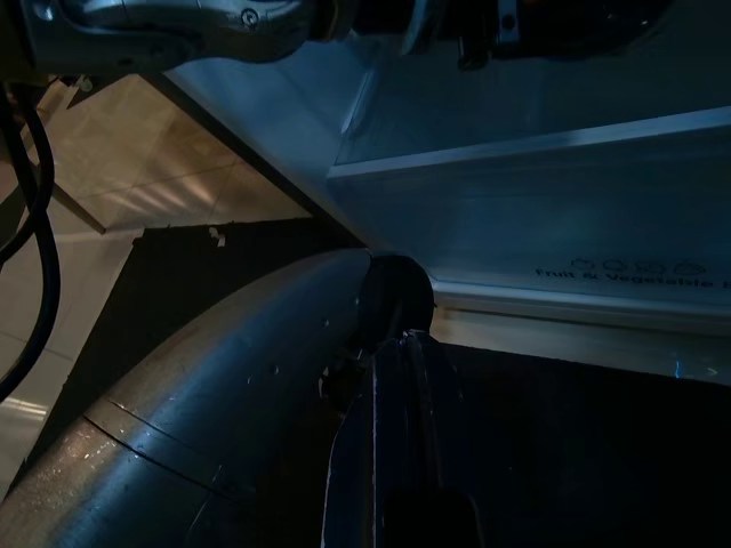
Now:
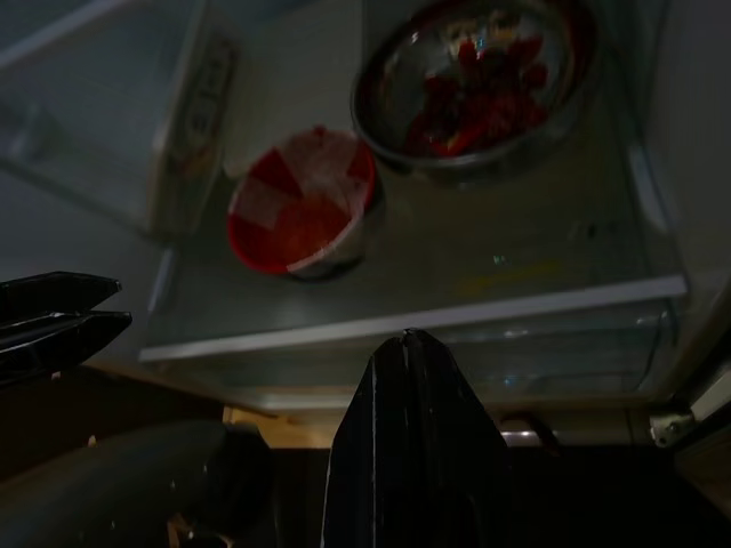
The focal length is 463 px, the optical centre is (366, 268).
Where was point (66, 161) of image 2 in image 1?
out of view
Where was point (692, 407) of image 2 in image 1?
out of view
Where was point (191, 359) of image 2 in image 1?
[385, 172]
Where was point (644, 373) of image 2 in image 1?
out of view
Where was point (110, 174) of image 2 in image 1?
out of view
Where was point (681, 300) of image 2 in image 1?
out of view
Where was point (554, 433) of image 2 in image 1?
out of view
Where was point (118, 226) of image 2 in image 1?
hidden
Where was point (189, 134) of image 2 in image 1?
out of view
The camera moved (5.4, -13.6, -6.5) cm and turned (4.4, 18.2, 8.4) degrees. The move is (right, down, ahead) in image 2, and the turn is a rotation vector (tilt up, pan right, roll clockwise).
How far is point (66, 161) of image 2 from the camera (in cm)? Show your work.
Same point in image 1: out of view, so can't triangulate
Estimated depth ≈ 44.4 cm
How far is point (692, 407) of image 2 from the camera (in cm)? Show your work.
Same point in image 1: out of view, so can't triangulate
Estimated depth ≈ 51.0 cm
